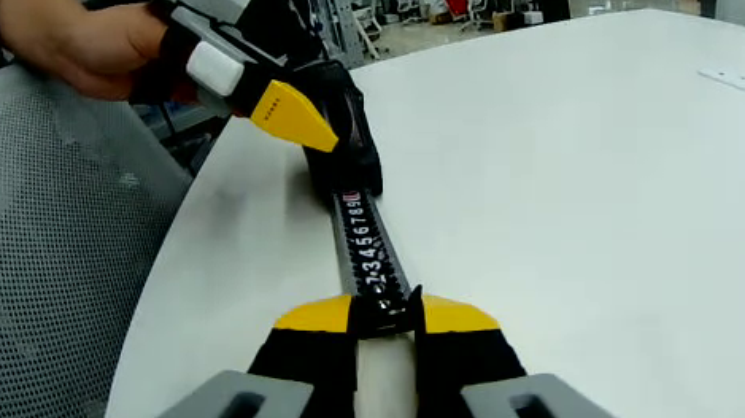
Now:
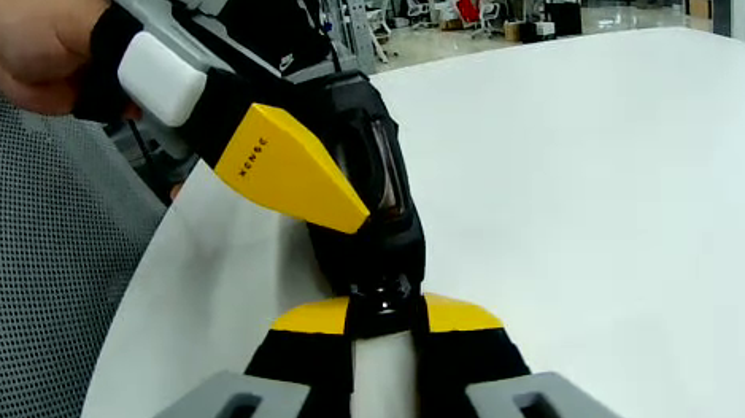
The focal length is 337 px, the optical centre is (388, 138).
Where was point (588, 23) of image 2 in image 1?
[577, 10]
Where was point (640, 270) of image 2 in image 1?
[539, 183]
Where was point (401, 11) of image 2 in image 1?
[390, 8]
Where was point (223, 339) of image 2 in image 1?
[244, 244]
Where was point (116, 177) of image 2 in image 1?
[150, 154]
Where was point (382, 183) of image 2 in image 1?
[346, 122]
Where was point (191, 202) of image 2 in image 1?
[212, 171]
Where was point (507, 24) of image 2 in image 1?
[495, 15]
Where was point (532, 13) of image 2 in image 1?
[521, 3]
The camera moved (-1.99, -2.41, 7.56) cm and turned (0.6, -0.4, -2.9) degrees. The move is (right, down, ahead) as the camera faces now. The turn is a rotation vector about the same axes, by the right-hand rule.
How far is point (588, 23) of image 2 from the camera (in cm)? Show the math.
In image 1: (577, 10)
Lens distortion: too large to triangulate
Depth ≈ 412.8 cm
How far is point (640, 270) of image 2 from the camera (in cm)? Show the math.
In image 1: (539, 183)
Lens distortion: too large to triangulate
Depth ≈ 10.6 cm
